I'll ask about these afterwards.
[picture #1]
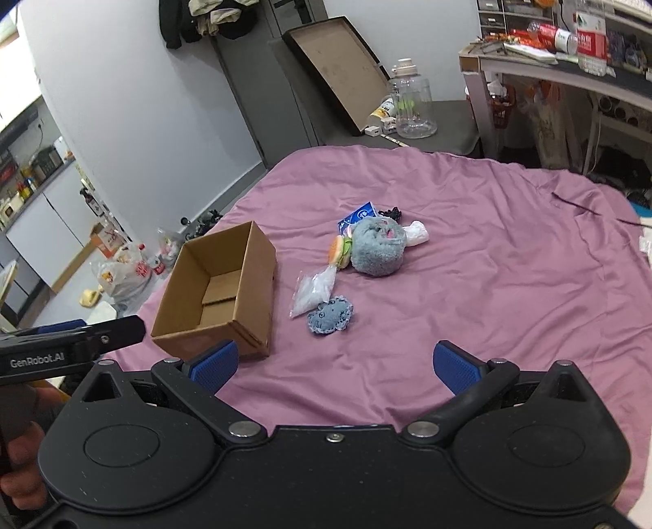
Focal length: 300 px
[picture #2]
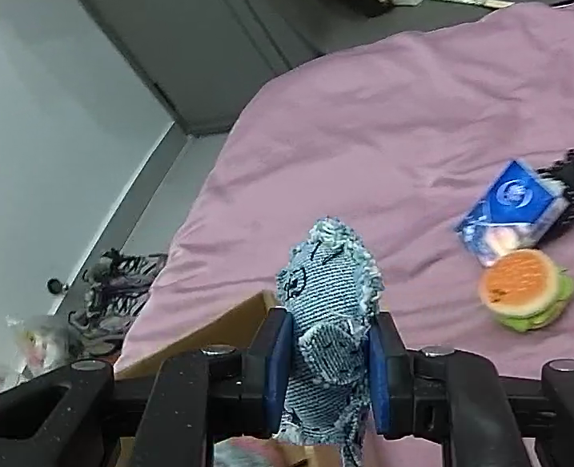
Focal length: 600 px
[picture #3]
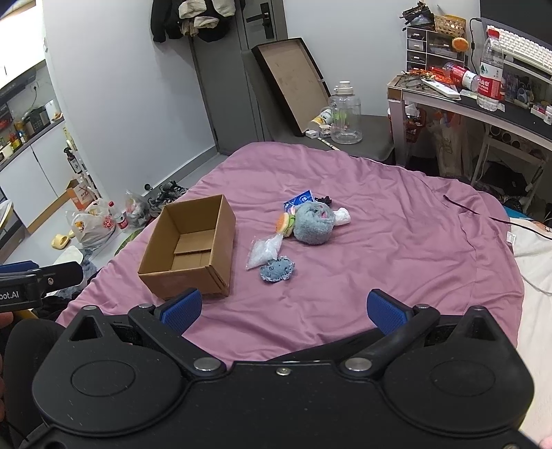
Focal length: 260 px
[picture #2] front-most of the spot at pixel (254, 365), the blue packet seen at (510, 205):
spot at pixel (254, 365)
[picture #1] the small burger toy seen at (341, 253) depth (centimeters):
46.2
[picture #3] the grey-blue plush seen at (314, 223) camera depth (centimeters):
49.5
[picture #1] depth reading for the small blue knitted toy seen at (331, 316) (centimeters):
40.7
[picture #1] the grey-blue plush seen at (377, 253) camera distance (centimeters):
41.3
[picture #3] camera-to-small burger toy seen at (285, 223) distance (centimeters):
54.0
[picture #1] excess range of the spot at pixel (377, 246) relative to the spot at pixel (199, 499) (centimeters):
38.0
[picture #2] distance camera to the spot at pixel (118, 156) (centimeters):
171.9
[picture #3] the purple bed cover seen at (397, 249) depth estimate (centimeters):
48.1
